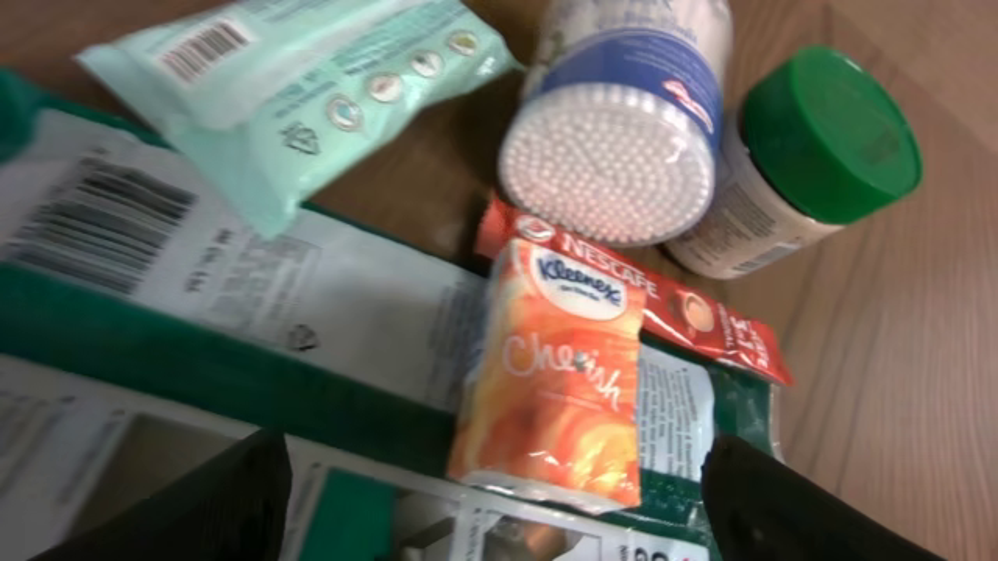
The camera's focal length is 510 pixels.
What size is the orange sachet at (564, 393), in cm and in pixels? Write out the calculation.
Real size ≈ 7.2 cm
Edge pixels: (540, 499), (593, 268)
Size in the image = √((593 - 540)² + (499 - 268)²) = 237 px
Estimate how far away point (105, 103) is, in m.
0.161
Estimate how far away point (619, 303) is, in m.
0.162
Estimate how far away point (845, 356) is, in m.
0.262
